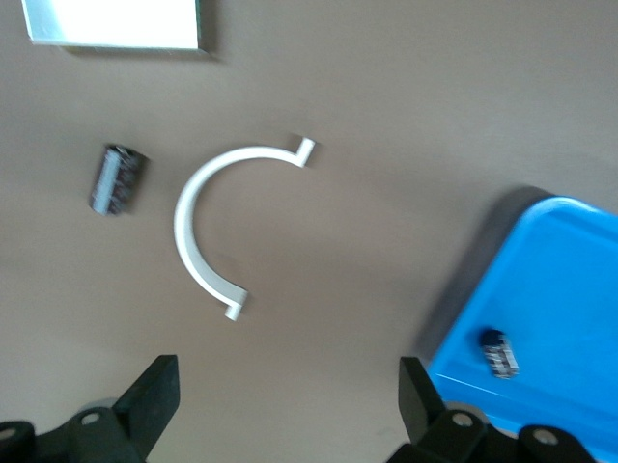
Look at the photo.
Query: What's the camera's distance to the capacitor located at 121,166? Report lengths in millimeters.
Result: Looks like 331 millimeters.
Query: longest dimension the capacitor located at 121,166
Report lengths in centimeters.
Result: Approximately 6.5 centimeters.
